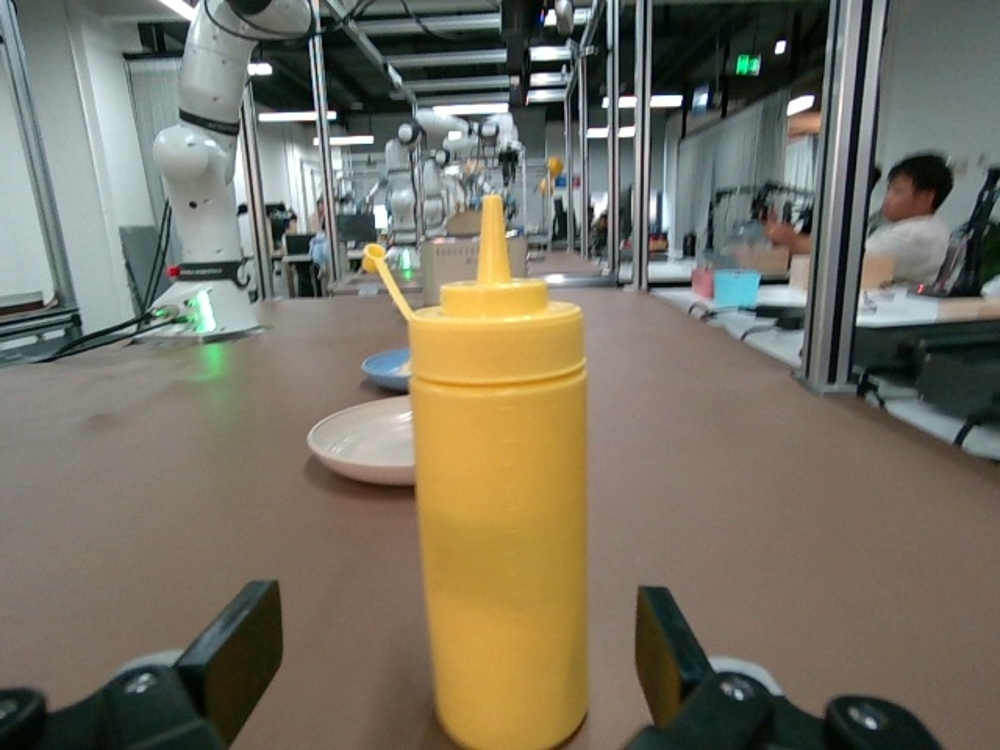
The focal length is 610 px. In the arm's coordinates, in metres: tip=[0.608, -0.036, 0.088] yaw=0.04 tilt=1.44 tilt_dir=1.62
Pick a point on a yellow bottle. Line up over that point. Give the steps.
Yellow bottle: at (497, 516)
Going straight down, the gripper lands: below the image
Offset right in the image ≈ 0.010 m
Offset up in the image ≈ 0.038 m
Image right, in the arm's axes = (cos(yaw), sin(yaw)) = (cos(0.04), sin(0.04)) = (0.999, 0.040)
Image up, in the arm's axes = (-sin(yaw), cos(yaw)) = (-0.040, 0.999)
Move = offset right · image right + offset up · image up = 0.010 · (0.999, 0.040) + 0.038 · (-0.040, 0.999) = (0.008, 0.038) m
Target = tip + move = (0.608, -0.036) + (0.008, 0.038) = (0.616, 0.002) m
Length of the move = √(0.008² + 0.038²) = 0.039 m
Lined up before the move (within 0.02 m)? 0.039 ≥ 0.02, so no
